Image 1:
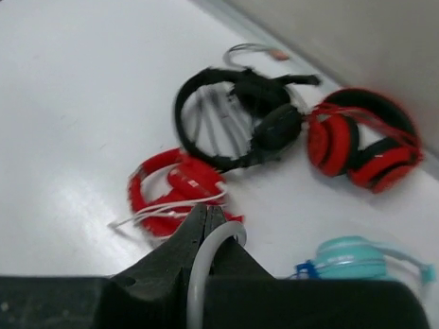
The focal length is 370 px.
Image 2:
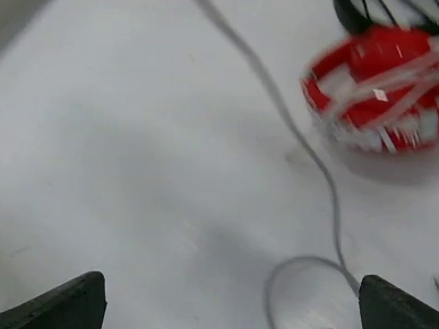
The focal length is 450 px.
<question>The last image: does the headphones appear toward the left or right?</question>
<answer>right</answer>
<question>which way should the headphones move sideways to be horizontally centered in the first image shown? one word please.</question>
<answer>left</answer>
